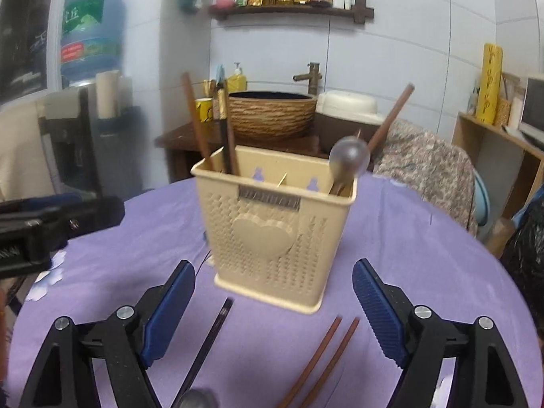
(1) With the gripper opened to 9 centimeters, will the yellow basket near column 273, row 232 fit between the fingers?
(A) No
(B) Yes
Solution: A
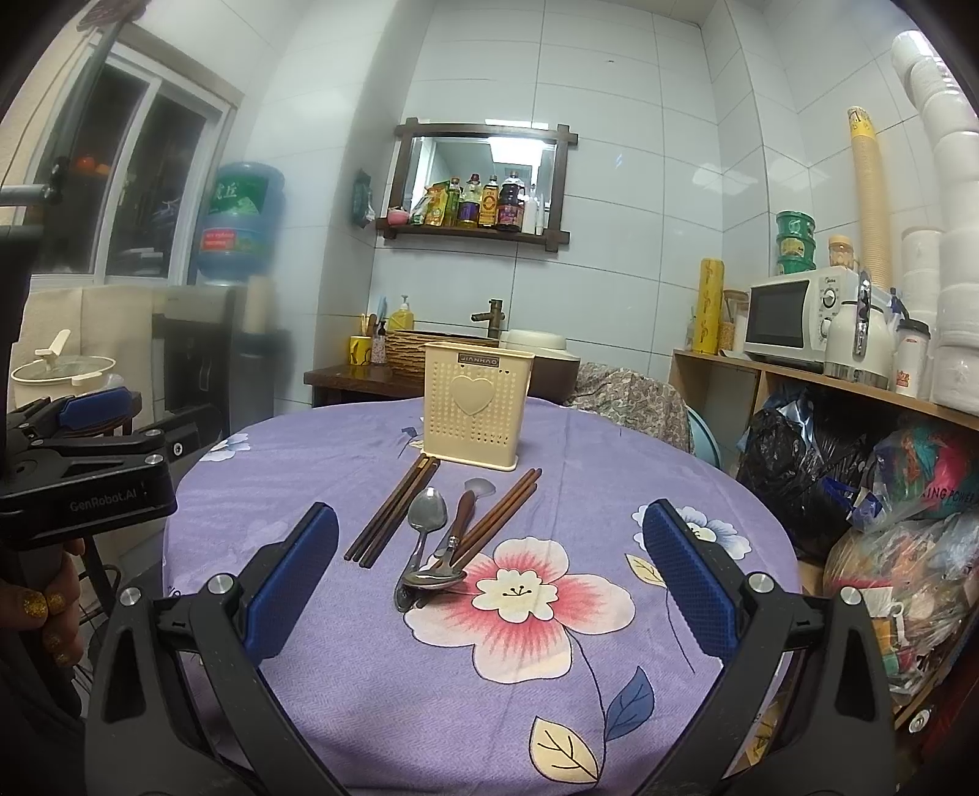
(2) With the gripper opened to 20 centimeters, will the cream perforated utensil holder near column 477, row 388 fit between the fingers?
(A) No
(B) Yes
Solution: B
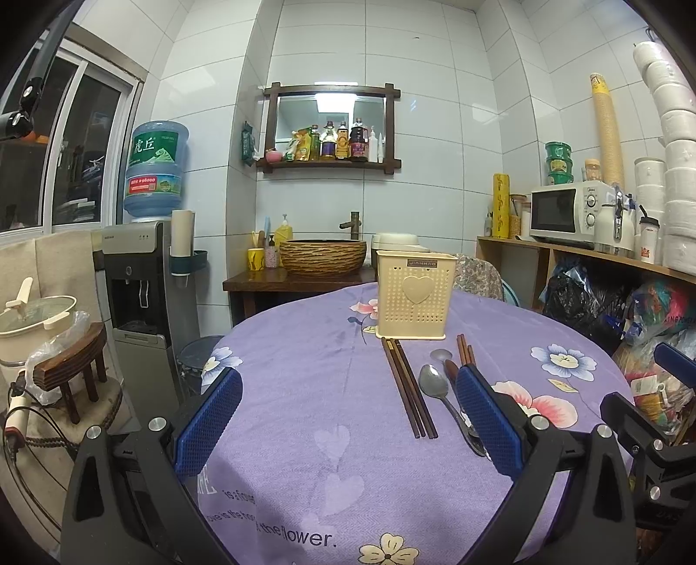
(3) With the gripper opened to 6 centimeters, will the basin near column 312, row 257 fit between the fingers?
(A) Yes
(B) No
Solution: B
